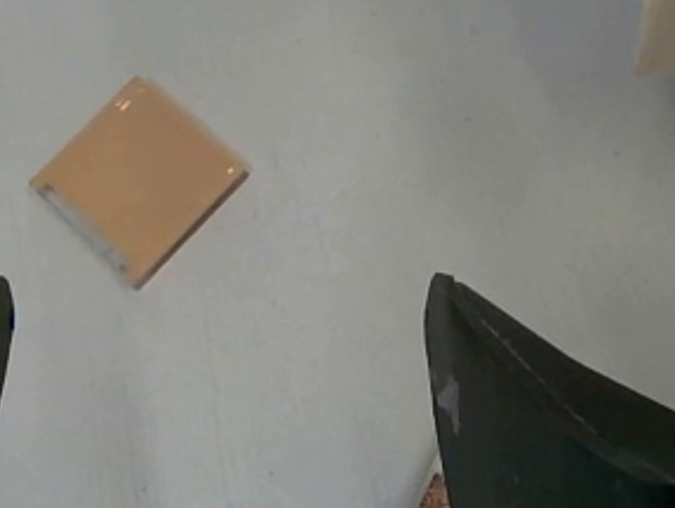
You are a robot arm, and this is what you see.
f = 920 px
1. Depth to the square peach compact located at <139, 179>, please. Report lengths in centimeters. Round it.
38 cm
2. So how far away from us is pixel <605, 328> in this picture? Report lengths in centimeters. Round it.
36 cm
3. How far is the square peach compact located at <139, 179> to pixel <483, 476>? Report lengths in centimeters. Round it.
29 cm
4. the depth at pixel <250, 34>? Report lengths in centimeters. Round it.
40 cm
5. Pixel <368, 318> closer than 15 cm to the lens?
no
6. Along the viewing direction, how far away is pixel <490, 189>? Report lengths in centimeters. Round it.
37 cm
